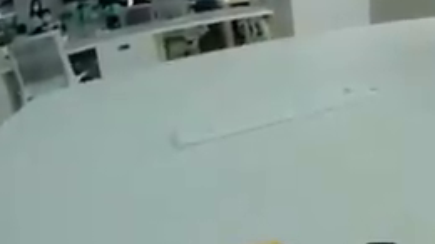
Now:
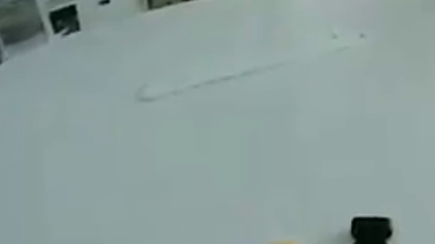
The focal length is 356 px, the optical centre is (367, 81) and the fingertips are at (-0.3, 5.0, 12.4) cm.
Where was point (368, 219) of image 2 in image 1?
out of view
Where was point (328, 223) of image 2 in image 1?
out of view
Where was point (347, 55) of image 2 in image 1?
[361, 104]
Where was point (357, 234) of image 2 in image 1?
out of view
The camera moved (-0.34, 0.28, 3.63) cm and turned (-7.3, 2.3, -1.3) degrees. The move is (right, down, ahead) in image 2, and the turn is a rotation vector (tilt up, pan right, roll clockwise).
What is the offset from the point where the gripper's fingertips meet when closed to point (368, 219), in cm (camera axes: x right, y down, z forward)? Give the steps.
Same point in image 1: out of view, so can't triangulate
Estimated depth ≈ 15.6 cm
Right of the camera ≈ 0.0 cm
Down from the camera ≈ 6.4 cm
From the fingertips = (right, down, depth) - fingertips = (0.0, 6.4, 15.6) - (-0.3, 5.0, 12.4) = (0.3, 1.4, 3.2) cm
Between the fingers? no
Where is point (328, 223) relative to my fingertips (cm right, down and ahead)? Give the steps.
Same point in image 1: out of view, so can't triangulate
Estimated depth ≈ 16.4 cm
Right of the camera ≈ -1.9 cm
Down from the camera ≈ 6.9 cm
From the fingertips = (right, down, depth) - fingertips = (-1.9, 6.9, 16.4) - (-0.3, 5.0, 12.4) = (-1.6, 1.9, 4.0) cm
Between the fingers? no
